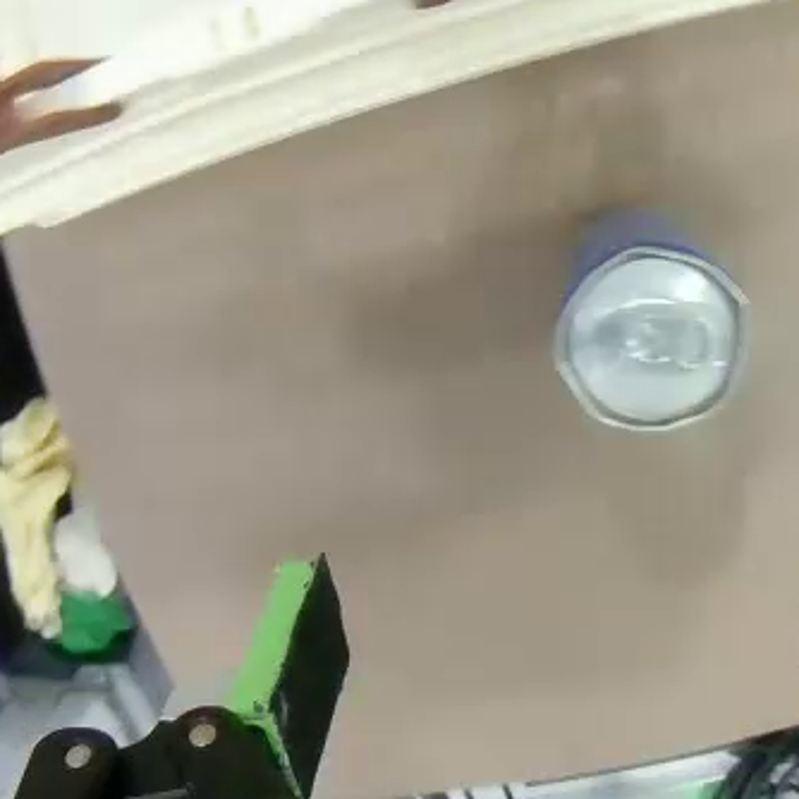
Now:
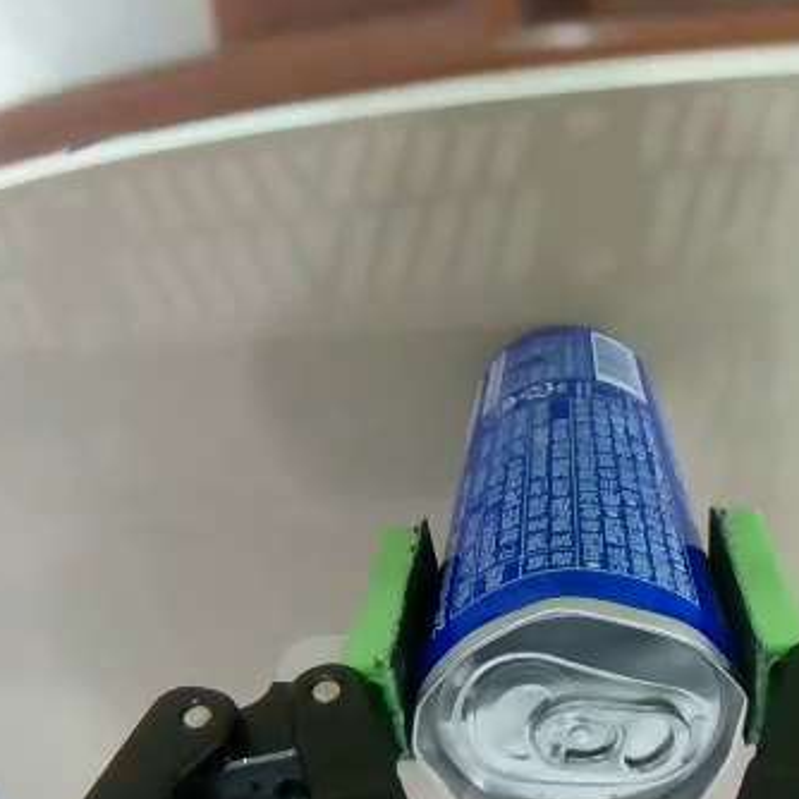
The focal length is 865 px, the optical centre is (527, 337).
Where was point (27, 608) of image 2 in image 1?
[240, 508]
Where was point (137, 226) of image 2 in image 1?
[322, 193]
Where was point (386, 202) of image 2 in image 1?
[490, 153]
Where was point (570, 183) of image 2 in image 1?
[609, 124]
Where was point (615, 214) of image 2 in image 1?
[642, 140]
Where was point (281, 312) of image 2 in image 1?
[428, 237]
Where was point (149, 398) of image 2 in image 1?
[337, 314]
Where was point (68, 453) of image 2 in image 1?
[276, 368]
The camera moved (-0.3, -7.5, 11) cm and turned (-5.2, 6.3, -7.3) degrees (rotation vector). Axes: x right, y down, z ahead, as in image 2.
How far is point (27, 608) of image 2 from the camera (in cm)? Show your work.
Match in image 1: (240, 508)
Lens distortion: too large to triangulate
Estimated depth ≈ 27.3 cm
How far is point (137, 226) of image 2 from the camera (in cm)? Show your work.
Match in image 1: (322, 193)
Lens distortion: too large to triangulate
Estimated depth ≈ 23.2 cm
